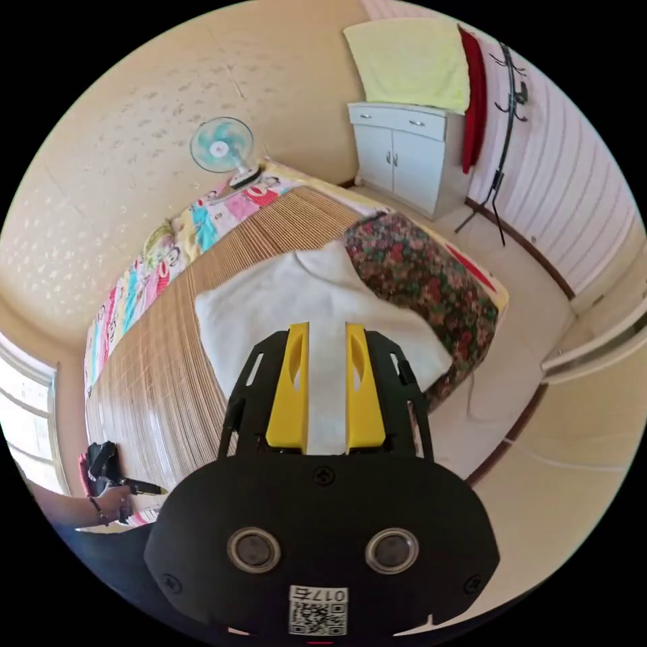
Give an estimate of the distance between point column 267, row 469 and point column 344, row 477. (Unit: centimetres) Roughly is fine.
2

